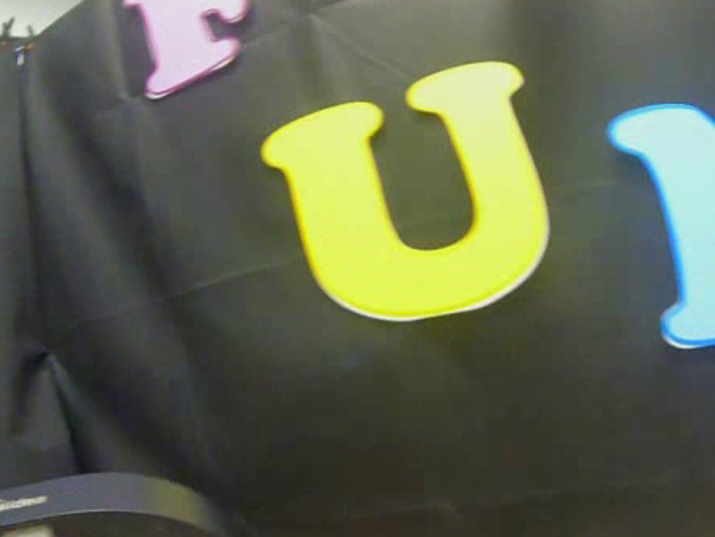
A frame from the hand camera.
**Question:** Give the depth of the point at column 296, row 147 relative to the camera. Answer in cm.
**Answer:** Roughly 62.7 cm

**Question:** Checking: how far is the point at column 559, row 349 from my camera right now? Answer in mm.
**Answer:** Roughly 522 mm

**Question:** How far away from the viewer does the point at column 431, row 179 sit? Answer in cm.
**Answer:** Roughly 57.2 cm

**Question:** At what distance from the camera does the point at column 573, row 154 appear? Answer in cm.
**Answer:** Roughly 52.9 cm

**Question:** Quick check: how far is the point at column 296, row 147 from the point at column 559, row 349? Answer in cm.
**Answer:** Roughly 40.7 cm

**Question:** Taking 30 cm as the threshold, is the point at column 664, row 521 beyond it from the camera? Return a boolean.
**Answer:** True

